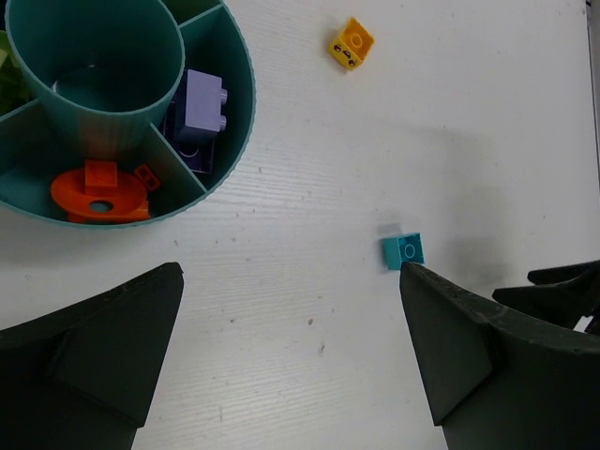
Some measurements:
Q1. Taking x as the pixel column, increasing rightward, which object would argmax over x return: the small teal lego seen at 403,248 or the lilac lego seen at 201,96?
A1. the small teal lego

Q2. Moving the small teal lego seen at 403,248 only sideways to close the gap with the lilac lego seen at 201,96, does it go right or left?
A2. left

Q3. At a constant speed, which of the small teal lego seen at 403,248 or the lilac lego seen at 201,96 would the camera reach later if heading straight for it?
A3. the small teal lego

Q4. If the camera moved only as far as the lilac lego seen at 201,96 is away, would it still fall short of the small teal lego seen at 403,248?
A4. yes

